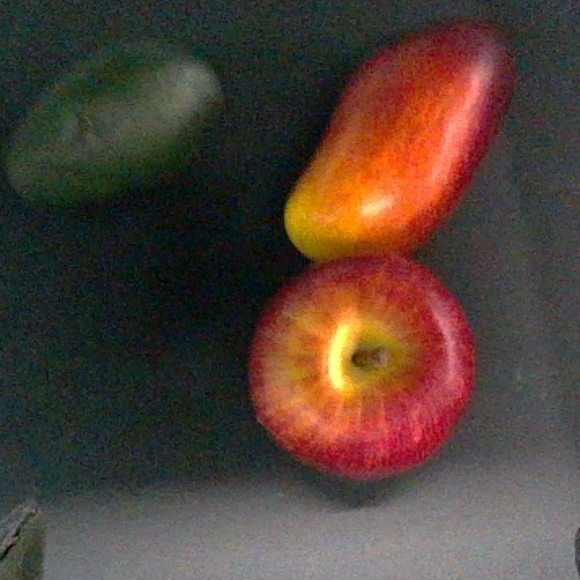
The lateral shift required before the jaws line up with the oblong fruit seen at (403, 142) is 2 inches to the right.
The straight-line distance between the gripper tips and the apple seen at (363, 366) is 4 inches.
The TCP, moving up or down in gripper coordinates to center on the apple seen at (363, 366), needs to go 1 inch down.
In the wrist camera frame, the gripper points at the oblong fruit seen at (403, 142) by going up.
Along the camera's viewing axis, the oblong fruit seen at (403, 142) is 9 inches out.
